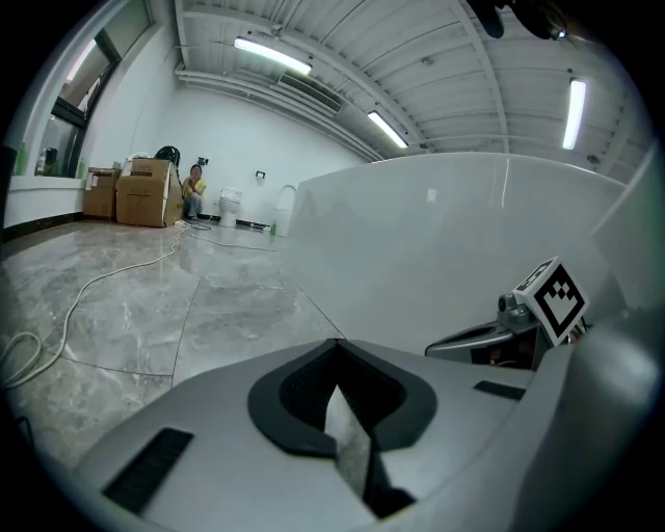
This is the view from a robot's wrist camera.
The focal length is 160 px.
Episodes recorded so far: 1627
Prompt: The spot at (394, 282) or the spot at (436, 239), farther from camera?
Response: The farther one is the spot at (394, 282).

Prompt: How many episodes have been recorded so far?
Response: So far, 1627 episodes have been recorded.

Prompt: Estimate the depth separation of the spot at (247, 236) relative to the spot at (342, 271).
Response: Just about 121.2 cm.

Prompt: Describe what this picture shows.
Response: A fisheye view over a grey gripper shows a room with a shiny tiled floor, a large glossy white surface, boxes, a toilet and a person crouching near the far wall.

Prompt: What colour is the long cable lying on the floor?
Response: The cable on the floor is white.

Prompt: The spot at (212, 230) vs the spot at (241, 222): is the first one farther from the camera? (Y/N)
Response: N

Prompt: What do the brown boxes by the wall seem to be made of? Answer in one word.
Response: Cardboard

